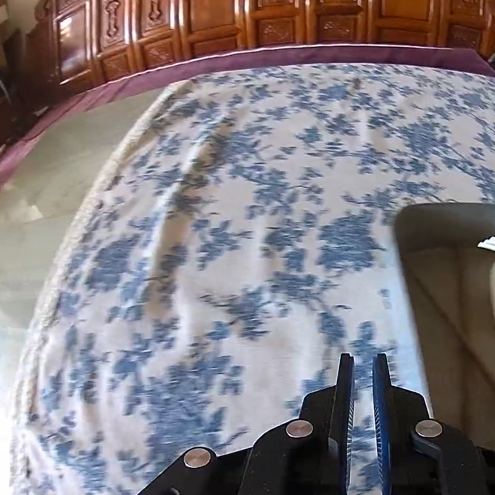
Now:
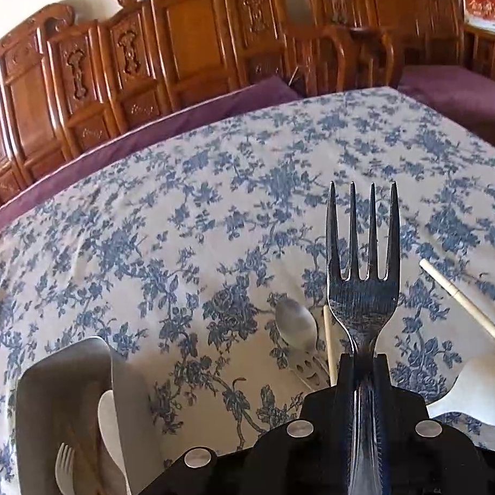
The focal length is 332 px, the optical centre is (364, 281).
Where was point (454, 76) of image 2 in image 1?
out of view
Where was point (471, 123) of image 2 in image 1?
out of view
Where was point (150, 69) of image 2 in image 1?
out of view
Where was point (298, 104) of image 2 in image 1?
out of view
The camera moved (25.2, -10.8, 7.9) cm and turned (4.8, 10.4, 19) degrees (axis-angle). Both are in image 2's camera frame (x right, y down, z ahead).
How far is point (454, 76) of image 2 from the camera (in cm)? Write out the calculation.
In image 1: out of view, so can't triangulate
Estimated depth ~ 105.8 cm
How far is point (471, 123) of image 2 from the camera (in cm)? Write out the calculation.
In image 1: out of view, so can't triangulate
Estimated depth ~ 85.0 cm
